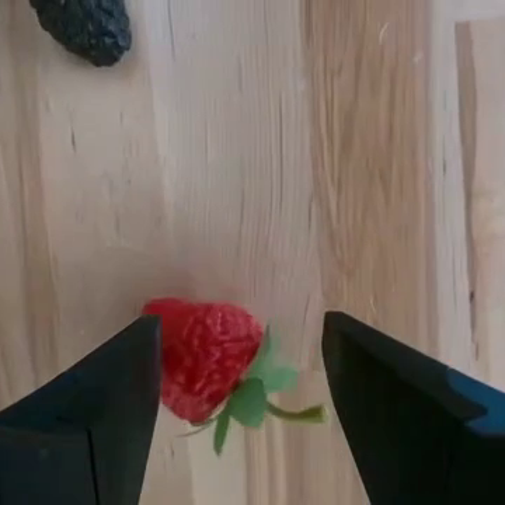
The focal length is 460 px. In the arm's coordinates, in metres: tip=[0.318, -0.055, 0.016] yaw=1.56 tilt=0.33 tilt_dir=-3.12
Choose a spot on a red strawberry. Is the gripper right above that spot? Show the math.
Red strawberry: pixel (211, 330)
Spot straight below the gripper: (247, 330)
Offset right in the image ≈ -0.009 m
Offset up in the image ≈ 0.000 m
Image right, in the arm's axes = (cos(yaw), sin(yaw)) = (cos(1.56), sin(1.56)) = (0.011, 1.000)
Image up, in the arm's axes = (-sin(yaw), cos(yaw)) = (-1.000, 0.011)
Move = offset right × image right + offset up × image up = -0.009 × (0.011, 1.000) + 0.000 × (-1.000, 0.011) = (0.000, -0.009) m
New position = tip + move = (0.318, -0.055) + (0.000, -0.009) = (0.318, -0.064) m
Distance to move = √(0.000² + (-0.009)²) = 0.009 m
Lined up (within 0.02 m)? 0.009 < 0.02, so yes
